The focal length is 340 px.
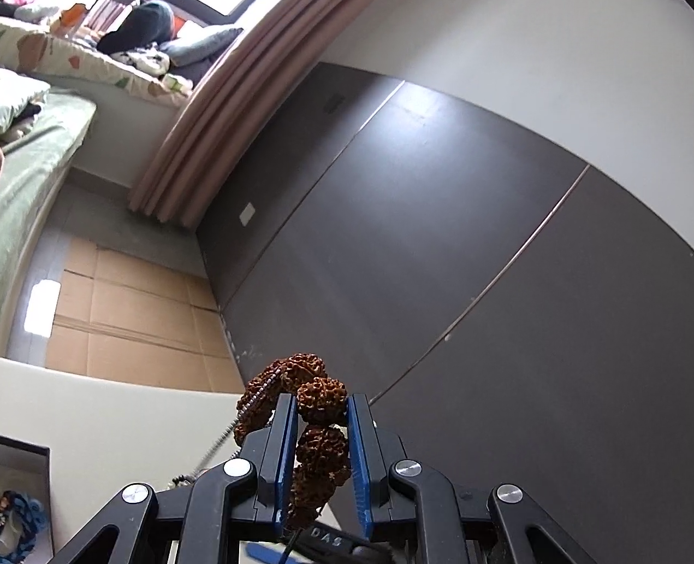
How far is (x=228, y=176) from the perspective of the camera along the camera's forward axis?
1.669 m

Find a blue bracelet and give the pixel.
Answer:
(11, 528)

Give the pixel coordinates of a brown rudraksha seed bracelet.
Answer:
[320, 430]

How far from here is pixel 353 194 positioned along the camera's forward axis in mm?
1045

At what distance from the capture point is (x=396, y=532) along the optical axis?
0.061m

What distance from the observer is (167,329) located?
1044mm

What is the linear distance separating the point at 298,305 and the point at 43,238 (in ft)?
3.321

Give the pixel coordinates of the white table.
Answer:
(98, 417)

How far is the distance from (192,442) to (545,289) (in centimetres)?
68.2

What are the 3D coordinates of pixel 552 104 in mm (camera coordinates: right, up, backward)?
(564, 495, -699)

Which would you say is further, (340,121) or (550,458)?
(340,121)

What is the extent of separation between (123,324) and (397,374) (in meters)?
0.858

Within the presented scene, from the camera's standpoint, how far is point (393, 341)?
0.802m

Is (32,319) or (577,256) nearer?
(577,256)

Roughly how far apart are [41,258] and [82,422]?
3.222 ft

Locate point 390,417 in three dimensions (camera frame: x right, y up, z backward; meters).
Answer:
(0.105, -0.315, -0.741)

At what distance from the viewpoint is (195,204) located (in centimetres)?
157.6

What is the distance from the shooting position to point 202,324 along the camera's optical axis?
1201 millimetres

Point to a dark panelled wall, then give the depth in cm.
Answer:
(481, 286), 71.0 cm

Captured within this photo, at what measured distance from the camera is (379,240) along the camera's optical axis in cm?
92.7

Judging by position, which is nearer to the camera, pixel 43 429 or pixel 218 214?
pixel 43 429
